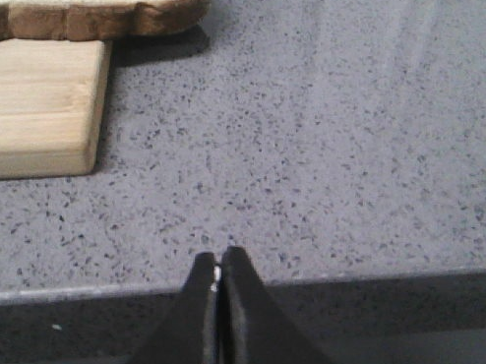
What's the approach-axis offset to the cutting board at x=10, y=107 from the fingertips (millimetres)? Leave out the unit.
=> 90
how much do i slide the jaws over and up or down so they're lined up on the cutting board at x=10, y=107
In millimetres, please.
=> 86 to the left, 20 up
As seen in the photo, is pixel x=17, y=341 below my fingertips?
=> yes
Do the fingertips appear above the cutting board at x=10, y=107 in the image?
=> no
